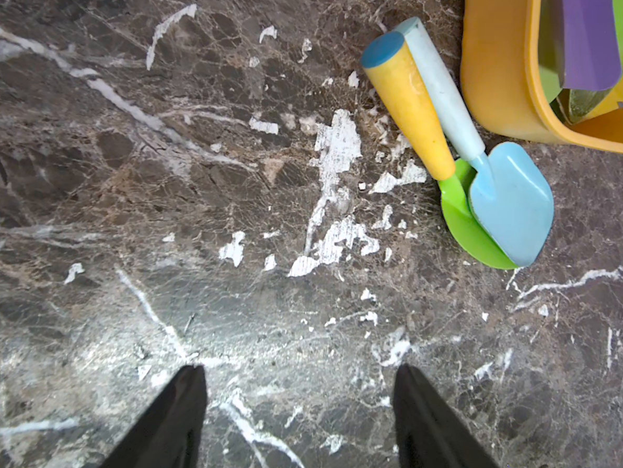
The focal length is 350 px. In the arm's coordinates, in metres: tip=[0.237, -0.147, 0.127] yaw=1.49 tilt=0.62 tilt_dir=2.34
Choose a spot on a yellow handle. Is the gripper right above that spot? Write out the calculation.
Yellow handle: at (395, 78)
Going straight down, the gripper lands at: (213, 276)
Gap right in the image ≈ 0.086 m
Gap up in the image ≈ 0.101 m
Image right, in the arm's axes = (cos(yaw), sin(yaw)) = (cos(1.49), sin(1.49)) = (0.081, 0.997)
Image up, in the arm's axes = (-sin(yaw), cos(yaw)) = (-0.997, 0.081)
Move = gap right × image right + gap up × image up = 0.086 × (0.081, 0.997) + 0.101 × (-0.997, 0.081) = (-0.094, 0.094) m
Target = tip + move = (0.237, -0.147) + (-0.094, 0.094) = (0.143, -0.053) m
Length of the move = √((-0.094)² + 0.094²) = 0.133 m
Lined up (within 0.02 m)? 0.133 ≥ 0.02, so no
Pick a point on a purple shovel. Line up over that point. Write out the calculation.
Purple shovel: at (587, 52)
Going straight down, the gripper lands at: (213, 276)
Gap right in the image ≈ 0.219 m
Gap up in the image ≈ 0.125 m
Image right, in the arm's axes = (cos(yaw), sin(yaw)) = (cos(1.49), sin(1.49)) = (0.081, 0.997)
Image up, in the arm's axes = (-sin(yaw), cos(yaw)) = (-0.997, 0.081)
Move = gap right × image right + gap up × image up = 0.219 × (0.081, 0.997) + 0.125 × (-0.997, 0.081) = (-0.107, 0.228) m
Target = tip + move = (0.237, -0.147) + (-0.107, 0.228) = (0.130, 0.081) m
Length of the move = √((-0.107)² + 0.228²) = 0.252 m
Already lined up (within 0.02 m)? 0.252 ≥ 0.02, so no
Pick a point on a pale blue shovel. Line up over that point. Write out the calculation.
Pale blue shovel: at (510, 198)
Going straight down, the gripper lands at: (213, 276)
Gap right in the image ≈ 0.223 m
Gap up in the image ≈ 0.036 m
Image right, in the arm's axes = (cos(yaw), sin(yaw)) = (cos(1.49), sin(1.49)) = (0.081, 0.997)
Image up, in the arm's axes = (-sin(yaw), cos(yaw)) = (-0.997, 0.081)
Move = gap right × image right + gap up × image up = 0.223 × (0.081, 0.997) + 0.036 × (-0.997, 0.081) = (-0.018, 0.225) m
Target = tip + move = (0.237, -0.147) + (-0.018, 0.225) = (0.219, 0.078) m
Length of the move = √((-0.018)² + 0.225²) = 0.226 m
Already lined up (within 0.02 m)? 0.226 ≥ 0.02, so no
